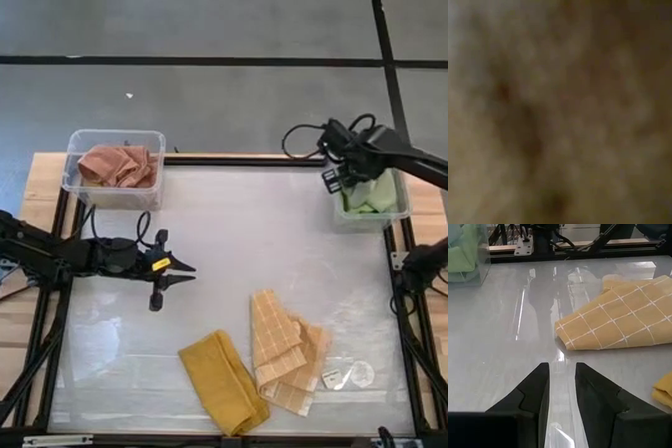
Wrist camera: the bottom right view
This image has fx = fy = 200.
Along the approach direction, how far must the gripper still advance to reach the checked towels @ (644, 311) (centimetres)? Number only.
19.6

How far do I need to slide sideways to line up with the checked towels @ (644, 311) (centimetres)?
right by 13.4

